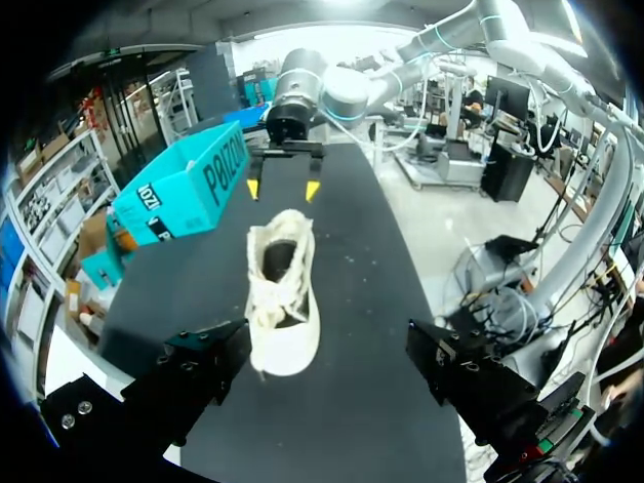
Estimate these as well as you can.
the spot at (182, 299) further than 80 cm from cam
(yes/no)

no

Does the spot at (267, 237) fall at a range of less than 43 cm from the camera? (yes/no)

yes

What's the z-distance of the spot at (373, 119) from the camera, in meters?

1.177 m

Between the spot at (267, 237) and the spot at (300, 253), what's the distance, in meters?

0.078 m

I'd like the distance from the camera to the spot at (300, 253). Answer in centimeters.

26.4 cm

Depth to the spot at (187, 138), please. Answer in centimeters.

63.1 cm

